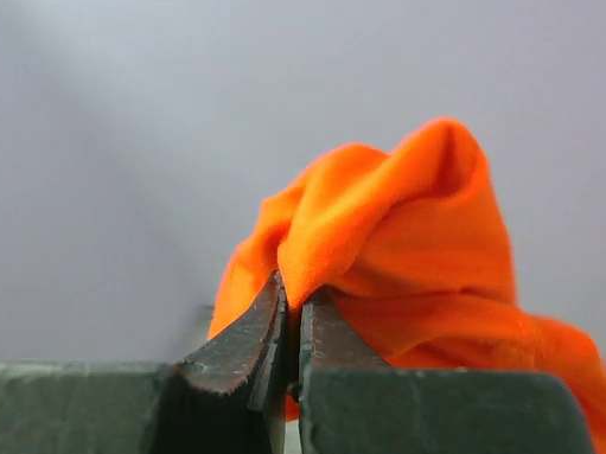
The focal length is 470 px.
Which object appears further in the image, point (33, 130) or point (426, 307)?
point (33, 130)

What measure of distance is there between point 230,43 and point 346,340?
58.6 cm

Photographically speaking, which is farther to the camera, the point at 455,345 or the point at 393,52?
the point at 393,52

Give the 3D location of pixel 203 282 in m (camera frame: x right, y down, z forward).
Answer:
(-0.236, 0.132, 1.114)

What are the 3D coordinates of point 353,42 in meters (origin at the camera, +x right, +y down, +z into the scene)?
(0.058, -0.210, 0.523)

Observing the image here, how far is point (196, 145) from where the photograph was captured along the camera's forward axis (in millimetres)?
779

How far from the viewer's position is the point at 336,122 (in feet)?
2.02

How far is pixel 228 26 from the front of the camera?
1.927 feet

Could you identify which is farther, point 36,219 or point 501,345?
point 36,219

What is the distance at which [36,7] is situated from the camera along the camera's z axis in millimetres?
725

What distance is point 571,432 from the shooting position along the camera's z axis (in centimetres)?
3.1

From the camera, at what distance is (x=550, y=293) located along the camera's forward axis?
653 millimetres

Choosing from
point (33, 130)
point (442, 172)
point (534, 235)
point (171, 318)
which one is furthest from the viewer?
point (171, 318)

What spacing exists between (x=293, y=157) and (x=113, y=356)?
555 millimetres

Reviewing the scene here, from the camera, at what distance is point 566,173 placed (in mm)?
517

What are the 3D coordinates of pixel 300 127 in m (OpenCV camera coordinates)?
(-0.003, -0.139, 0.650)

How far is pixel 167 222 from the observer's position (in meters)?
1.00

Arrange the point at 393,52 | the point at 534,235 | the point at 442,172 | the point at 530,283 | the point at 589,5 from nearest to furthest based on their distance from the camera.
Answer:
the point at 442,172
the point at 589,5
the point at 393,52
the point at 534,235
the point at 530,283

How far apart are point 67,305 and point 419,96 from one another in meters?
0.70

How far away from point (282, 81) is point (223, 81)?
0.321 ft

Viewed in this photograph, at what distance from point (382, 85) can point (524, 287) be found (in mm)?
364

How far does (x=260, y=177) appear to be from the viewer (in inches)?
29.99

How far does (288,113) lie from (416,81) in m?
0.19
